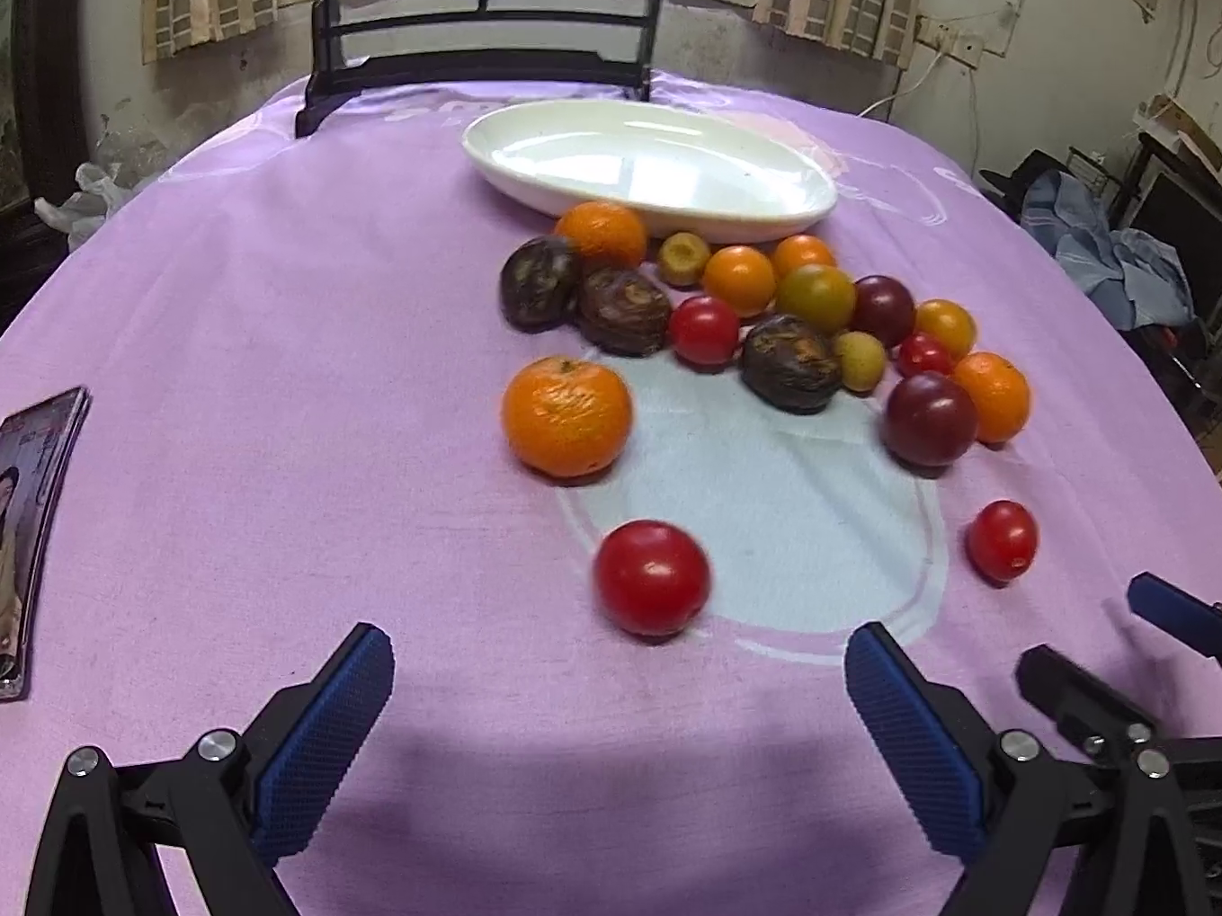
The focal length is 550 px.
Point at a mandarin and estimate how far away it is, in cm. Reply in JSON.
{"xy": [566, 415], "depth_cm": 16.6}
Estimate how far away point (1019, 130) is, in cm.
93.5
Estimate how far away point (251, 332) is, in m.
0.212
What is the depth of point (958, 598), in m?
0.170
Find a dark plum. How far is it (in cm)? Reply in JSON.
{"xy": [930, 418], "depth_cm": 18.9}
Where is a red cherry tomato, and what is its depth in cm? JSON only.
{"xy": [651, 577], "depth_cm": 13.8}
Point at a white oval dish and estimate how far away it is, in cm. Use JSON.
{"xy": [537, 180], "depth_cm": 25.0}
